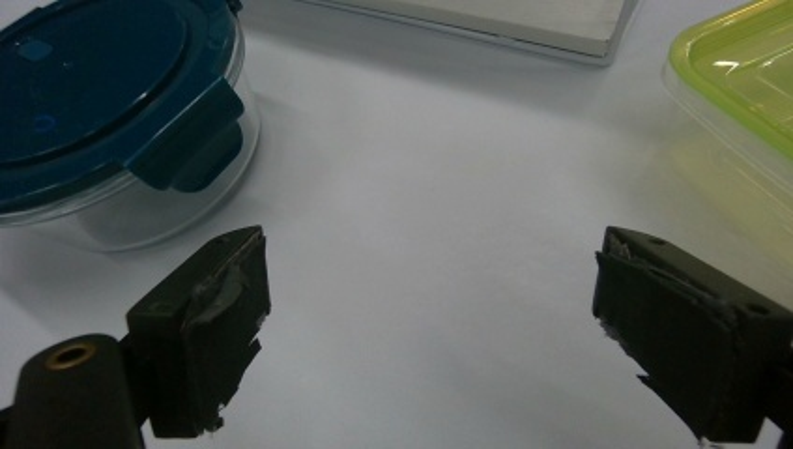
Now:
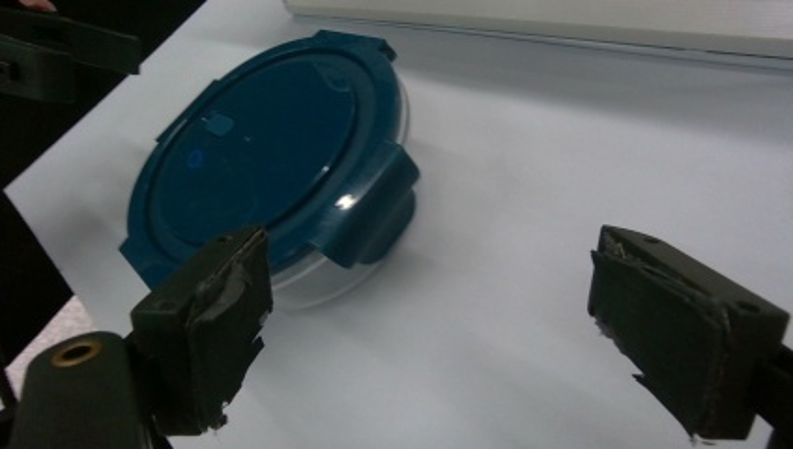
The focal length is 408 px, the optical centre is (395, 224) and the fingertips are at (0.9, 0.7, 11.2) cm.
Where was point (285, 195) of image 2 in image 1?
[97, 117]
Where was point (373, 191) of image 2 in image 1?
[187, 115]
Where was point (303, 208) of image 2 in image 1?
[115, 129]
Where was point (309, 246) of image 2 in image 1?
[117, 163]
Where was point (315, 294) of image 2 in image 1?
[137, 236]
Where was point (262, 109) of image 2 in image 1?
[87, 38]
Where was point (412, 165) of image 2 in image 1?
[236, 98]
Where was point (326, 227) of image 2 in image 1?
[135, 146]
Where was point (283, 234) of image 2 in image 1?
[89, 153]
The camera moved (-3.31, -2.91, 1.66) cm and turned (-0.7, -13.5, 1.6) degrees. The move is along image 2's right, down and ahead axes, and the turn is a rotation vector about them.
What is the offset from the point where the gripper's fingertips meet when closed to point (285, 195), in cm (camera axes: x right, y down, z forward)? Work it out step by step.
In image 1: (97, 117)
Lens distortion: small
With the camera's turn undone = (97, 117) rotated by (0.7, 13.5, -1.6) degrees = (222, 132)
Disparity in x = 222 − 285 = -63 px
Pixels from centre = 222 − 395 = -173 px
Depth = (focal length × move right − pixels from centre × move ahead) ÷ disparity = (408 × (-3.31) − (-173) × 1.66) ÷ (-63) = (-1350.48 − (-287.18)) ÷ (-63) = -1063.3 ÷ (-63) = 16.9 cm
Right of the camera = (x − centre x) × depth ÷ focal length = (285 − 395) × 16.9 ÷ 408 = -4.6 cm
Down from the camera = (y − centre y) × depth ÷ focal length = (195 − 224) × 16.9 ÷ 408 = -1.2 cm
From the fingertips = (right, down, depth) − fingertips = (-4.6, -1.2, 16.9) − (0.9, 0.7, 11.2) = (-5.5, -1.9, 5.7) cm
Between the fingers? no
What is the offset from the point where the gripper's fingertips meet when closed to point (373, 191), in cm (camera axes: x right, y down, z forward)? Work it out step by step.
In image 1: (187, 115)
Lens distortion: small
With the camera's turn undone = (187, 115) rotated by (0.7, 13.5, -1.6) degrees = (294, 123)
Disparity in x = 294 − 373 = -79 px
Pixels from centre = 294 − 395 = -101 px
Depth = (focal length × move right − pixels from centre × move ahead) ÷ disparity = (408 × (-3.31) − (-101) × 1.66) ÷ (-79) = (-1350.48 − (-167.66)) ÷ (-79) = -1182.82 ÷ (-79) = 15.0 cm
Right of the camera = (x − centre x) × depth ÷ focal length = (373 − 395) × 15.0 ÷ 408 = -0.8 cm
Down from the camera = (y − centre y) × depth ÷ focal length = (191 − 224) × 15.0 ÷ 408 = -1.2 cm
From the fingertips = (right, down, depth) − fingertips = (-0.8, -1.2, 15.0) − (0.9, 0.7, 11.2) = (-1.7, -1.9, 3.8) cm
Between the fingers? no
